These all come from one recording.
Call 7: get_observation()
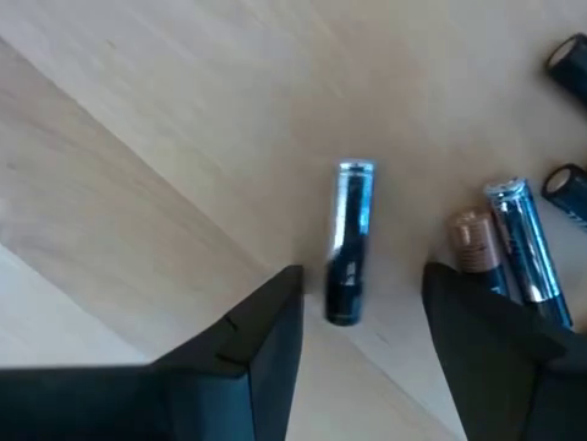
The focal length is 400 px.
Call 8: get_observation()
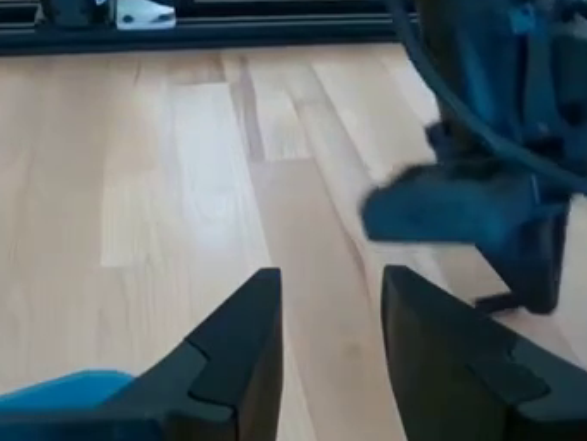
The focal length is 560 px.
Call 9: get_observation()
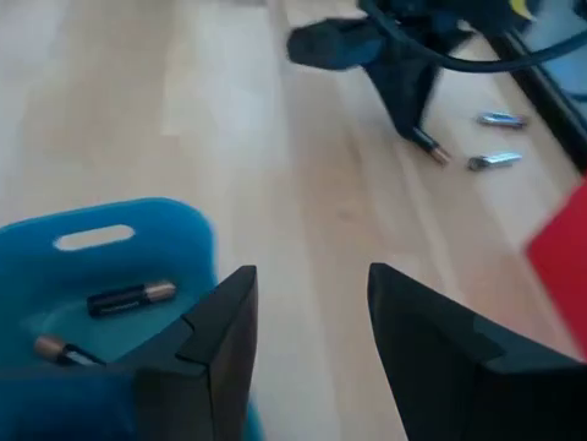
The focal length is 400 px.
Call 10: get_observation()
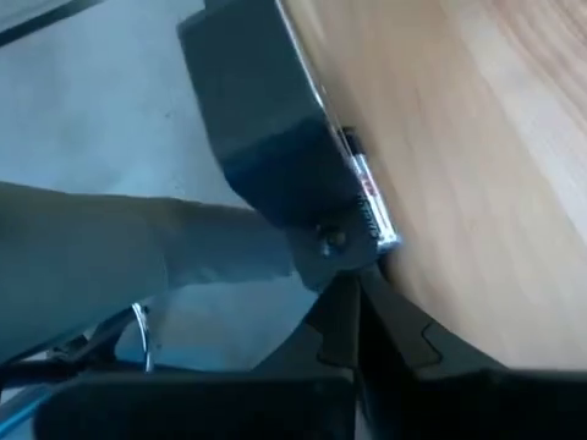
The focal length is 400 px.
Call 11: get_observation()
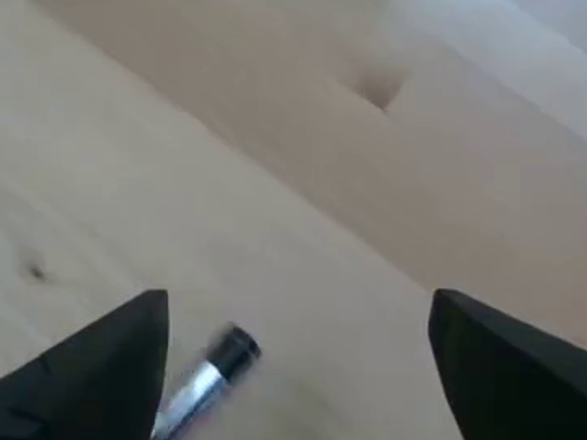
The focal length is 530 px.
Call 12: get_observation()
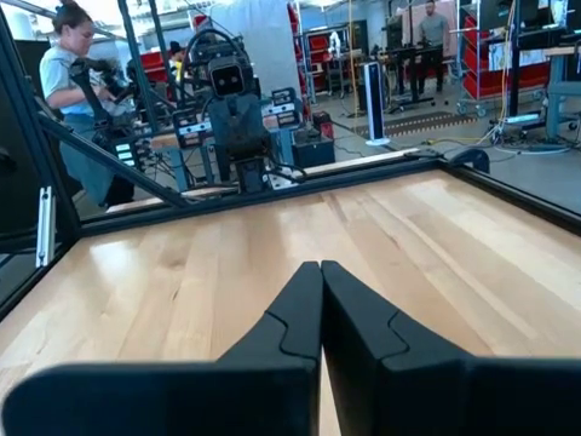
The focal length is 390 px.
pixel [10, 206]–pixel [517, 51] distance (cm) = 441.5
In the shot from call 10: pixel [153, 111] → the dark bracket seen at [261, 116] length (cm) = 127.0
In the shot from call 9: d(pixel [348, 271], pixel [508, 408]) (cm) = 19.3
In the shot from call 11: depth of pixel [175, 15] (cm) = 18.5
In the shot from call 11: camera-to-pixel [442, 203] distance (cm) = 18.4
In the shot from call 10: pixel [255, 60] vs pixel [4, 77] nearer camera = pixel [255, 60]
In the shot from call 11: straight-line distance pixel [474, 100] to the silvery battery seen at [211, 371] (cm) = 14.7
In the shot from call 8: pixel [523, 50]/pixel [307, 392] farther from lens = pixel [307, 392]
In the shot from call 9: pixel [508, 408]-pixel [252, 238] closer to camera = pixel [508, 408]
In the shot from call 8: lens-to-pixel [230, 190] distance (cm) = 36.6
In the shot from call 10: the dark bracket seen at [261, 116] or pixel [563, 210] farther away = pixel [563, 210]
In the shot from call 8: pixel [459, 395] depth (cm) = 7.3
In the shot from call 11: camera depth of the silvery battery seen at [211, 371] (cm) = 13.6
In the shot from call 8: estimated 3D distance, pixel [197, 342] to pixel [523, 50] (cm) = 19.2
